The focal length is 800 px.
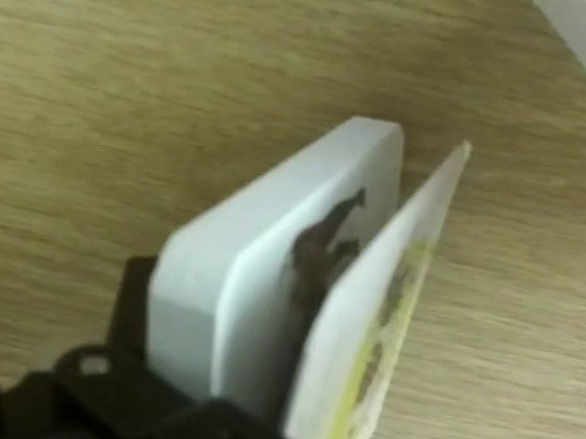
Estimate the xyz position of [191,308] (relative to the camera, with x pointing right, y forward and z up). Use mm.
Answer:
(-15, 118, -13)

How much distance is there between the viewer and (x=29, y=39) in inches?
7.16

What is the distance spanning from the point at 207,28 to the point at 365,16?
38 millimetres

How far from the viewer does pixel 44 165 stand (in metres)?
0.19

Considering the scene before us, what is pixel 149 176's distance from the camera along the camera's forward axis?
198 mm

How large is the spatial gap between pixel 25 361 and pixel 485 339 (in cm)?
12.8

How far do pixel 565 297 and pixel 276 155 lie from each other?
9.3 centimetres

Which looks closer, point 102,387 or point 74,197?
point 102,387

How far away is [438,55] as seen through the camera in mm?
196

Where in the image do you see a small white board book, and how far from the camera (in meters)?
[272, 285], 0.133 meters

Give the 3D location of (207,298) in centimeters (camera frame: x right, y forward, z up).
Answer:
(-1.3, 11.7, -1.2)

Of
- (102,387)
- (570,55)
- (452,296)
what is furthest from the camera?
(452,296)

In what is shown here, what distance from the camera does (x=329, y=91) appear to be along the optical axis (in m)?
0.20

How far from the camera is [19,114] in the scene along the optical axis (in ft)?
0.62

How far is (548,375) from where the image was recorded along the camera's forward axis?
0.24 meters

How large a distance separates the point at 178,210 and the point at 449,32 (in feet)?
0.26

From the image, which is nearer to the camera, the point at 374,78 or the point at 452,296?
the point at 374,78

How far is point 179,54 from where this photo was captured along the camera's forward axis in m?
0.19
